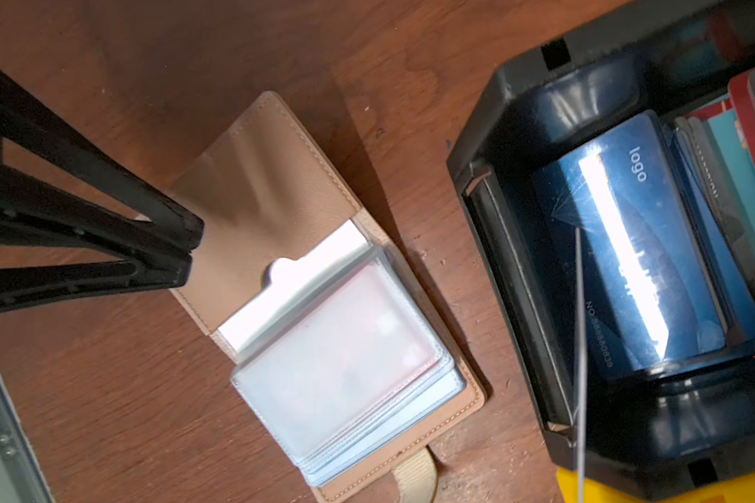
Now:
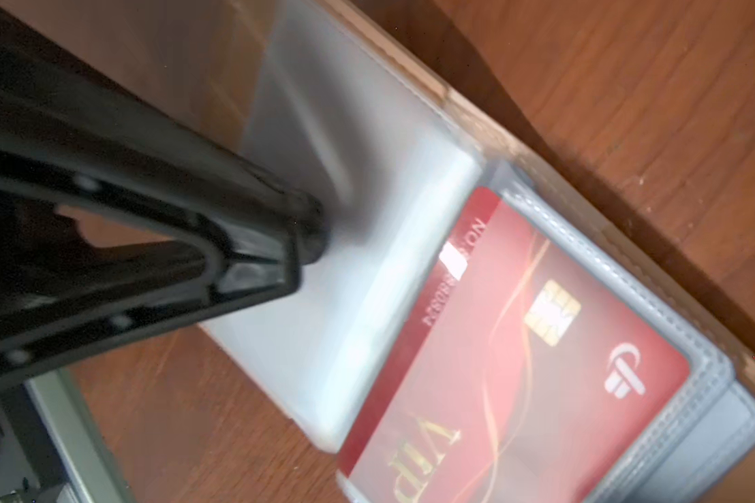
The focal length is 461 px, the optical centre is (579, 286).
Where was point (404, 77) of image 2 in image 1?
[324, 168]
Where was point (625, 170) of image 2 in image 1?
[421, 247]
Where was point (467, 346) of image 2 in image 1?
[325, 304]
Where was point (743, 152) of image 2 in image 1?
[466, 257]
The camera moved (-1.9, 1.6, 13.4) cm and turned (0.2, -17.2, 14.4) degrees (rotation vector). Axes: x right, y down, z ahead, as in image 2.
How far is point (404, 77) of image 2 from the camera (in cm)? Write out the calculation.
In image 1: (324, 168)
Lens distortion: small, but non-square pixels can throw off triangulation
Estimated depth ≈ 10.3 cm
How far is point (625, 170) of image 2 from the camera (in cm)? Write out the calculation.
In image 1: (421, 247)
Lens distortion: small
Corrected for the turn = (421, 247) rotated by (-0.2, 17.2, -14.4) degrees = (560, 272)
Parallax in y = 272 - 170 = 102 px
Pixels from centre = 272 - 286 = -14 px
Depth = (focal length · move down - pixels from centre · move ahead) / parallax = (461 · 1.6 - (-14) · 13.4) / 102 = (737.6 - (-187.6)) / 102 = 925.2 / 102 = 9.1 cm
